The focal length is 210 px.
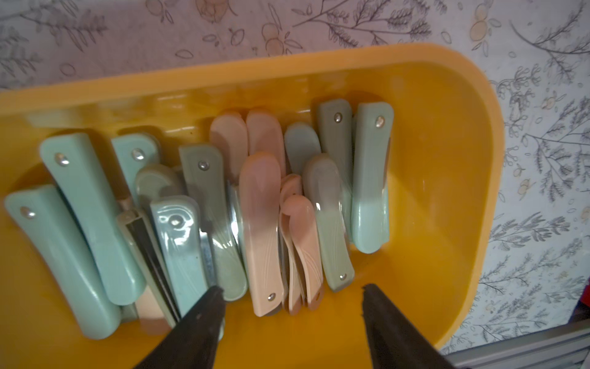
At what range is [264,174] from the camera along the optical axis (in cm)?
11.8

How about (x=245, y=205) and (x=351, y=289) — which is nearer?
(x=245, y=205)

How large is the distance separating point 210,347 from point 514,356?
396mm

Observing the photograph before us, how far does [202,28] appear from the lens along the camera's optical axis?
111mm

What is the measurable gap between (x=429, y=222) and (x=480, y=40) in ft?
0.398

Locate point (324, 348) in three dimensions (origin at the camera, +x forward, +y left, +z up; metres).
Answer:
(0.135, -0.021, -0.100)

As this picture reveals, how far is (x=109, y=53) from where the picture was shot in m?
0.107

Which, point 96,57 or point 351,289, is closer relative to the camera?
point 96,57

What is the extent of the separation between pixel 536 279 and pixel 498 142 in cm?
26.1

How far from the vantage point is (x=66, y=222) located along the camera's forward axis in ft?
0.363

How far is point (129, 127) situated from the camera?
11.6cm

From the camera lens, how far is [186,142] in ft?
0.413

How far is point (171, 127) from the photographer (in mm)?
121

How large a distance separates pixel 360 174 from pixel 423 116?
0.044m

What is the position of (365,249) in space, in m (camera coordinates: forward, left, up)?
(0.146, -0.052, -0.043)

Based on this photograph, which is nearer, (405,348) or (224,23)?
(405,348)

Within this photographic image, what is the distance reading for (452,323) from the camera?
4.73 inches
